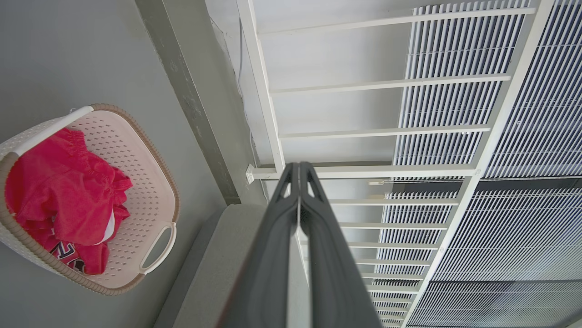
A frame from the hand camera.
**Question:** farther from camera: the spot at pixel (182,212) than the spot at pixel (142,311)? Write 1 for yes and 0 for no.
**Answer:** 1

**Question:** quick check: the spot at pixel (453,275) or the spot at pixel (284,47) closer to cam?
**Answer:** spot at pixel (284,47)

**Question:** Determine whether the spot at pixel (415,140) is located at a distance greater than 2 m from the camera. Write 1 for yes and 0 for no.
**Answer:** 0

